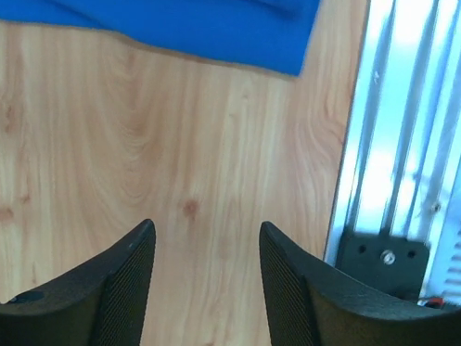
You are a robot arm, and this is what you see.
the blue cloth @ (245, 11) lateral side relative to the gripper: right
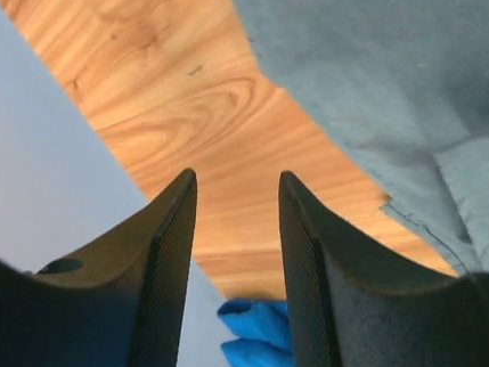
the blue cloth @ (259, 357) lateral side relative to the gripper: right
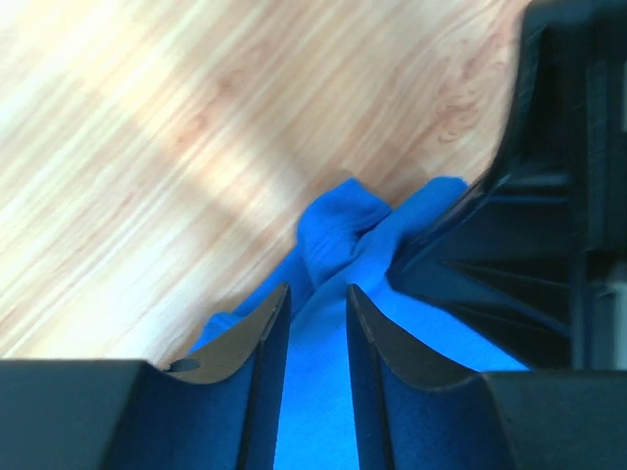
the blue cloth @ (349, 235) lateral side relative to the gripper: right
